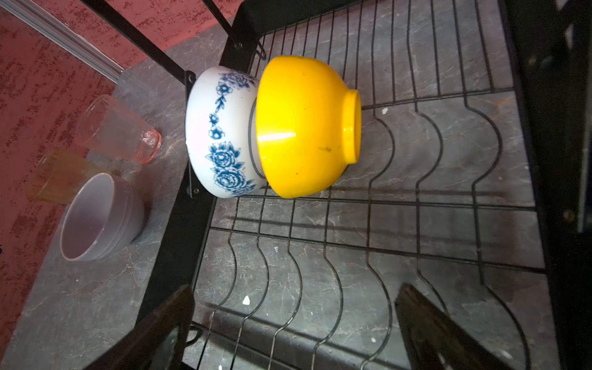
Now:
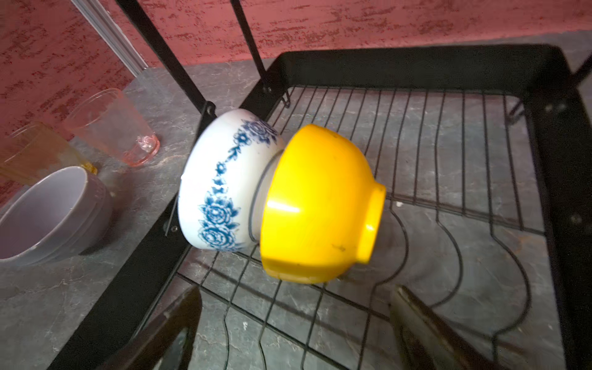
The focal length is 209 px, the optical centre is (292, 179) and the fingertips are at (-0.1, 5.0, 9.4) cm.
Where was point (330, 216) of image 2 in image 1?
[310, 124]
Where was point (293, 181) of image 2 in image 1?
[272, 105]
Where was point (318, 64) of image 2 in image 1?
[280, 1]
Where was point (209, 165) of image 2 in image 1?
[203, 120]
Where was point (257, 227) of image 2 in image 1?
[258, 160]
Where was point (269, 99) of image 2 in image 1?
[244, 55]
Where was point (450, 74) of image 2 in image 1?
out of view
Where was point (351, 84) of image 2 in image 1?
[318, 11]
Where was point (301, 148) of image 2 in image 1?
[272, 77]
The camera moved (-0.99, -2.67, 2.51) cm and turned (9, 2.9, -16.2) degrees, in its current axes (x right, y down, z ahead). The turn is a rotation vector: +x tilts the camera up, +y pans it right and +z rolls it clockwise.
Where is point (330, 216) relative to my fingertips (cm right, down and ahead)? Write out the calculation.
Match in image 1: (310, 124)
Lens distortion: small, but non-square pixels can throw off triangulation
Depth by eye ≈ 11.1 cm
Right of the camera ≈ 2.0 cm
Down from the camera ≈ 1.8 cm
From the fingertips = (right, down, depth) − fingertips = (2.0, 1.8, 11.1) − (-0.1, 5.0, 9.4) = (2.1, -3.2, 1.7) cm
Between the fingers? no
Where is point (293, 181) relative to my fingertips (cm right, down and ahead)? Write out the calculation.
Match in image 1: (272, 105)
Lens distortion: small, but non-square pixels can throw off triangulation
Depth by eye ≈ 11.4 cm
Right of the camera = (x − centre x) × depth ÷ focal length = (293 − 292) × 11.4 ÷ 209 = 0.1 cm
Down from the camera = (y − centre y) × depth ÷ focal length = (181 − 179) × 11.4 ÷ 209 = 0.1 cm
From the fingertips = (right, down, depth) − fingertips = (0.1, 0.1, 11.4) − (-0.1, 5.0, 9.4) = (0.2, -4.9, 2.0) cm
Between the fingers? no
